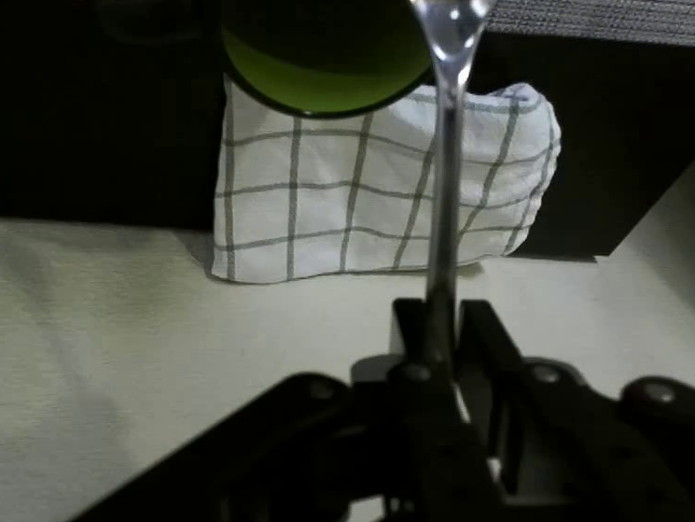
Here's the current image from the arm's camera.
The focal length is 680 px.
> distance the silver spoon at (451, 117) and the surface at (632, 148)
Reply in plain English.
The straight-line distance between the silver spoon at (451, 117) and the surface at (632, 148) is 34.6 centimetres.
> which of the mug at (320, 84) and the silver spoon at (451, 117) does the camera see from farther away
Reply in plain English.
Given the mug at (320, 84) and the silver spoon at (451, 117), the farther one from the lens is the mug.
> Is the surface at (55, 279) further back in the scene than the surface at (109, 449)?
Yes
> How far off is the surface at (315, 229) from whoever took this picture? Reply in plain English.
Relative to the camera, the surface at (315, 229) sits at a depth of 42.5 centimetres.
